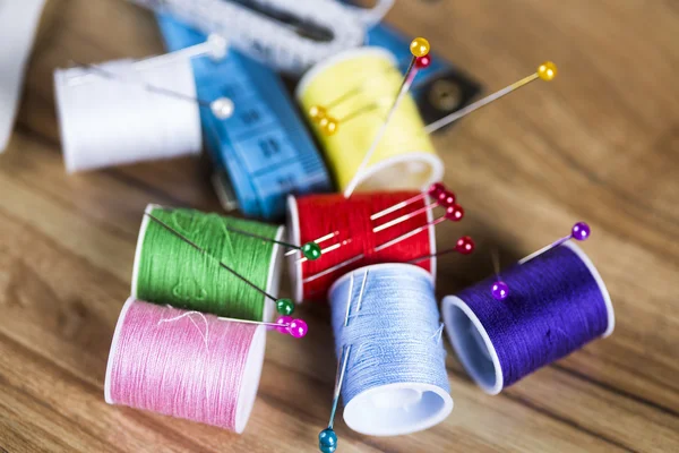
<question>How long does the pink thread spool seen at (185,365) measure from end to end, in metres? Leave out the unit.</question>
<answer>0.030</answer>
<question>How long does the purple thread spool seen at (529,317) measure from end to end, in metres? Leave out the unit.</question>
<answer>0.033</answer>
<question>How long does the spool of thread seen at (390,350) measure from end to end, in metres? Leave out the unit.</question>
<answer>0.035</answer>
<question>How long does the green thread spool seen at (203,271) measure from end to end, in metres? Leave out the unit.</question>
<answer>0.030</answer>
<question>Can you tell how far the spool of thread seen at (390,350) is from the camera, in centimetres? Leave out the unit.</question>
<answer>20.3</answer>
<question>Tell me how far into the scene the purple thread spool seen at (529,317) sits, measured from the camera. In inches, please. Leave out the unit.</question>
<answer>8.3</answer>
